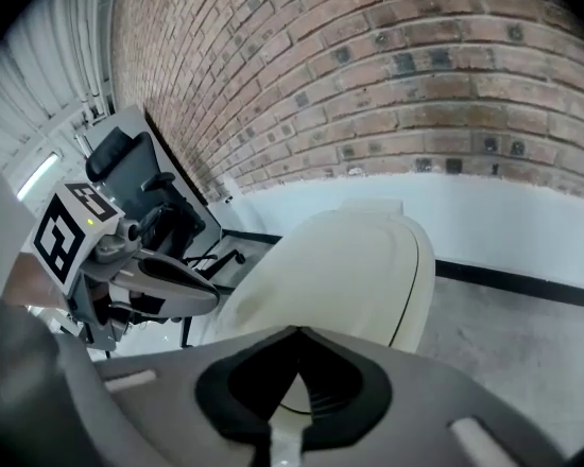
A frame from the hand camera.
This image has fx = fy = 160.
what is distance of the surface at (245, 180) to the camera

approx. 85.1 centimetres

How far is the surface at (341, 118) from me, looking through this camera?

approx. 37.7 centimetres

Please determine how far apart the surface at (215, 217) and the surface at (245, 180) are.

approx. 84.2 centimetres

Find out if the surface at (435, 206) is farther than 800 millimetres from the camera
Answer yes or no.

no

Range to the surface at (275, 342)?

approx. 7.9 centimetres

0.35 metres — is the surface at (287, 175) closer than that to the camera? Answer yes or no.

no

